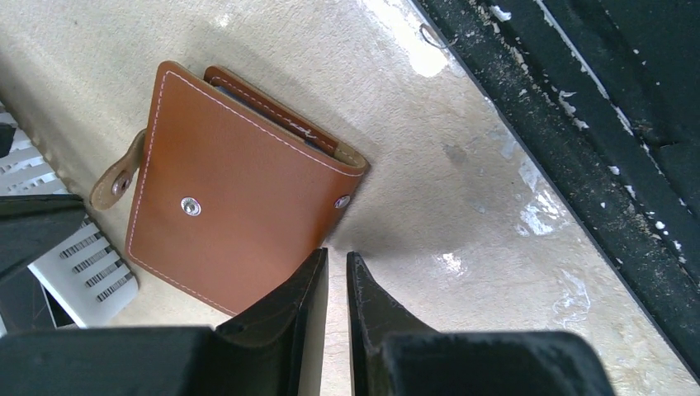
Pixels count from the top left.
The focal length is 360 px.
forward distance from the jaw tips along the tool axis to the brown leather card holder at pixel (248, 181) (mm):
14
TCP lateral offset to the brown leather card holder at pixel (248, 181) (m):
left by 0.032
